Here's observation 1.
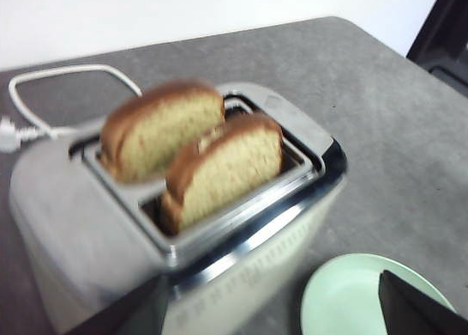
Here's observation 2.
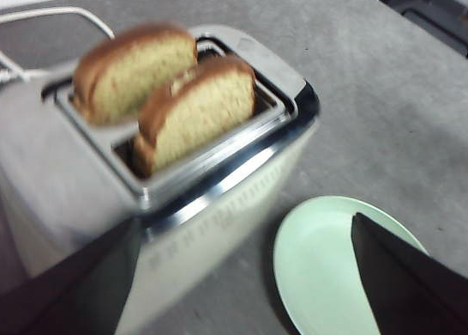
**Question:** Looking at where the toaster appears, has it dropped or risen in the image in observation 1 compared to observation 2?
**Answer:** dropped

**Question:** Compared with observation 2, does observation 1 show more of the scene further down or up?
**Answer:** up

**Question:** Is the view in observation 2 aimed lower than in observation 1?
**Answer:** yes

